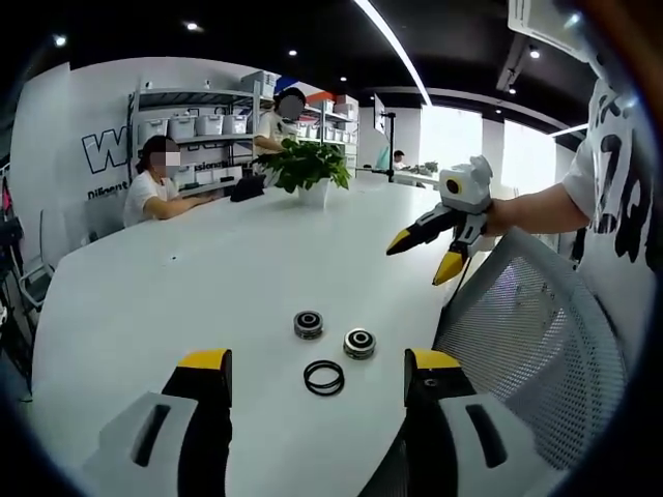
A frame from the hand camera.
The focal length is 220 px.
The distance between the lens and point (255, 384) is 0.213 metres.
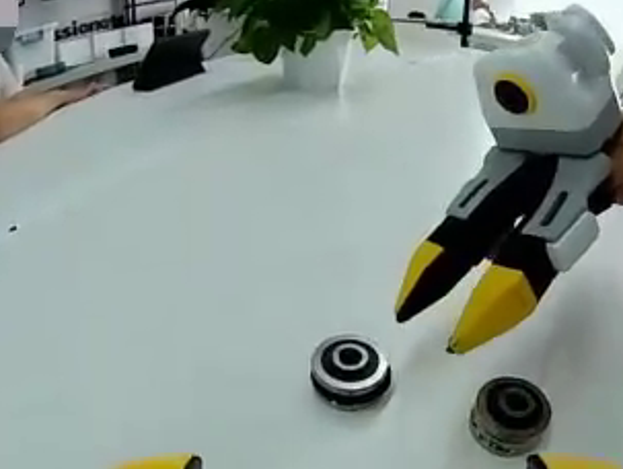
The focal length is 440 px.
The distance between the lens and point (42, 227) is 0.414 metres.
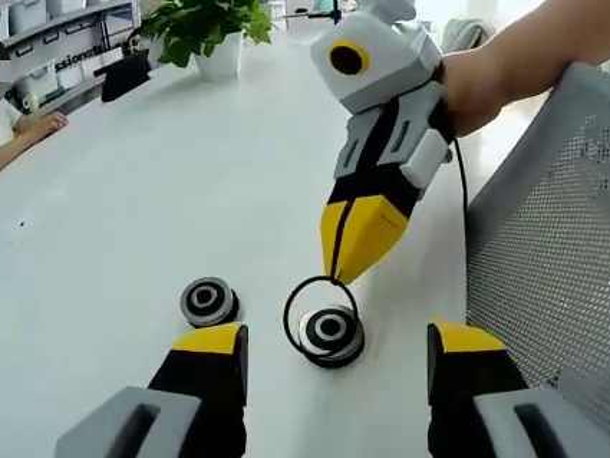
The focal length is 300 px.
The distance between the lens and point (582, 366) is 0.104 metres.
